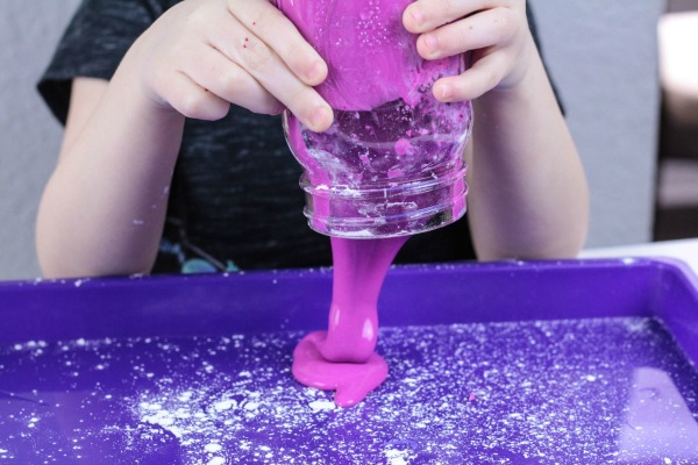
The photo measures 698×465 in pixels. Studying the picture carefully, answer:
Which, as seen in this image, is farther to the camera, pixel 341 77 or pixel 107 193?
pixel 107 193

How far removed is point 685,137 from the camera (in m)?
2.26

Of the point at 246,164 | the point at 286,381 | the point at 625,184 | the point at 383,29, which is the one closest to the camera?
the point at 383,29

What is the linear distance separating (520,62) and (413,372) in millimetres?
220

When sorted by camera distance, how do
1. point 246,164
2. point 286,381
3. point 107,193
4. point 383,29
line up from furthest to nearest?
point 246,164 → point 107,193 → point 286,381 → point 383,29

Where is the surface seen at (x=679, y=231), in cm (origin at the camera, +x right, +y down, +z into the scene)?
(79, 0, 219)

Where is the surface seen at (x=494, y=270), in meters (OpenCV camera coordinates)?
(0.11, 0.03, 0.70)

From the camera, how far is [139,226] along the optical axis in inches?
29.5

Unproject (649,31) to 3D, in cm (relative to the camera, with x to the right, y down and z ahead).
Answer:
(45, -30, 138)

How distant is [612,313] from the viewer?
0.71 meters

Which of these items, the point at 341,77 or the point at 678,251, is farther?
the point at 678,251

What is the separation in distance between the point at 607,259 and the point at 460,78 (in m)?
0.29

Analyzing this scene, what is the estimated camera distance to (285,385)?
0.61 metres

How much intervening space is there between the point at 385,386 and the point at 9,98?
0.72 metres

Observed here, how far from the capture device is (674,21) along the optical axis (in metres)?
2.24

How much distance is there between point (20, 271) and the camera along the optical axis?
1170mm

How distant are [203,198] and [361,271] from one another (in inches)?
16.1

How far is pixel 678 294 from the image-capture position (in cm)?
68

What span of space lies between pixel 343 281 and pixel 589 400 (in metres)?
0.17

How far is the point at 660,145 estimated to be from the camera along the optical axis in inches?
90.4

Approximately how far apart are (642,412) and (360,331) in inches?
7.3

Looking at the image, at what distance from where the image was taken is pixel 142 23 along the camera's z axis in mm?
913

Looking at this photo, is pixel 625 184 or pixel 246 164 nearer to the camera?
pixel 246 164
